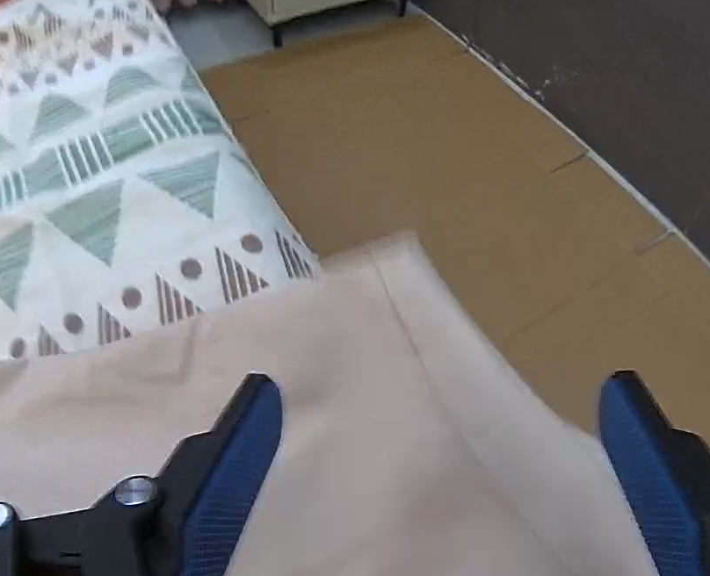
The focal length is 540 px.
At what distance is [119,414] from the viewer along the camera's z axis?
219mm

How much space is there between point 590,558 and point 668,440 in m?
0.118

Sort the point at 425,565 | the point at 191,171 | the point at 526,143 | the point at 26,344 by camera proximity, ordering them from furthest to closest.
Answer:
the point at 526,143
the point at 191,171
the point at 26,344
the point at 425,565

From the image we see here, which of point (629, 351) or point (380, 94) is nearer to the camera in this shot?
point (629, 351)

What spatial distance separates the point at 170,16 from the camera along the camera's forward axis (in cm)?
131.7

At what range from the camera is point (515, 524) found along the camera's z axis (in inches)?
6.90

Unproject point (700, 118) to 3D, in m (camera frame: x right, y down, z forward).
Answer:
(0.594, -0.290, 0.767)

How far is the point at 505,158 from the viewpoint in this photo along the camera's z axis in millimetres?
1035

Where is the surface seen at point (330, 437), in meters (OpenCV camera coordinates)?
(-0.010, 0.056, 0.198)

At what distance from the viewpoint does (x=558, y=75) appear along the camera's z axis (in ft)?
3.383

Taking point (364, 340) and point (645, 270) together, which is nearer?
point (364, 340)

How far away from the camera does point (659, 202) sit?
940mm

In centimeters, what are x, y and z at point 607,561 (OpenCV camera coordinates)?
(8.7, 10.2, 16.3)

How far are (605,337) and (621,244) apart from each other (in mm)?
212

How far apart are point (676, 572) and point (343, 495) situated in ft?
0.448

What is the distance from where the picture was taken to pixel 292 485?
0.622ft

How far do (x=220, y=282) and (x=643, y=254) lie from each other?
826 millimetres

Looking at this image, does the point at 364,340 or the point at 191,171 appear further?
the point at 191,171

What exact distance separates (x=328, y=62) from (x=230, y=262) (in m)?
0.978

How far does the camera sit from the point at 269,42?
1243mm

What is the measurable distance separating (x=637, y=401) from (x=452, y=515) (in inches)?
4.30

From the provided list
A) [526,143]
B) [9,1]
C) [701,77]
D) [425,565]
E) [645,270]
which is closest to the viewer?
[425,565]

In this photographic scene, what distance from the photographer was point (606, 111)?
37.65 inches
